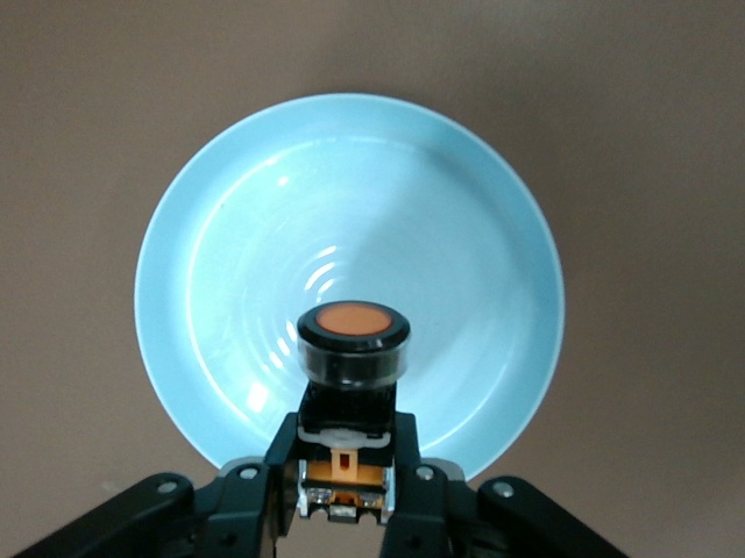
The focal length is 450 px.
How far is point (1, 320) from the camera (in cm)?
22.0
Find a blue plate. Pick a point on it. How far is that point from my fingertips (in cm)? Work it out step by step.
Where the fingertips would meet: pixel (347, 454), depth ~ 16.4 cm
Blue plate: pixel (327, 198), depth ~ 20.0 cm
Ahead = object depth - fingertip depth = 20.0 - 16.4 = 3.6 cm
Right of the fingertips ~ -1.1 cm
Down from the fingertips ~ -10.0 cm
Distance = sqrt(ahead**2 + right**2 + down**2) = sqrt(3.6**2 + (-1.1)**2 + (-10.0)**2) = 10.7 cm
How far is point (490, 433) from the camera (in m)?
0.21
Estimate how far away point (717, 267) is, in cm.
20.8
